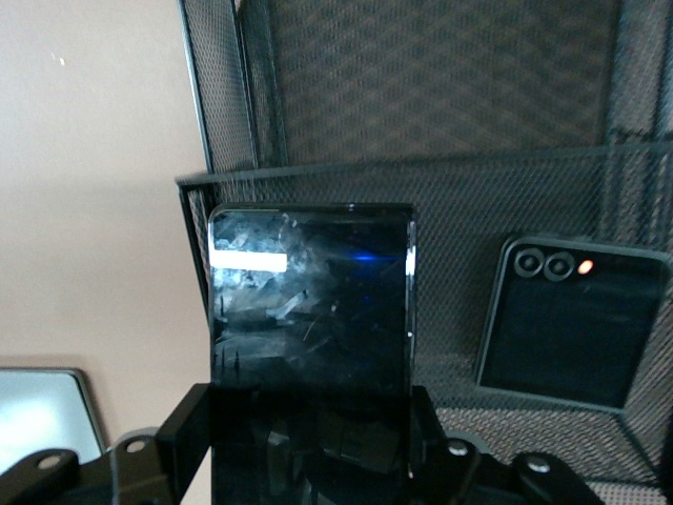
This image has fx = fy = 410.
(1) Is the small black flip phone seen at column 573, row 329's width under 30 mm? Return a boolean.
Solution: False
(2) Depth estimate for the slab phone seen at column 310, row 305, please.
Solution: About 138 mm.
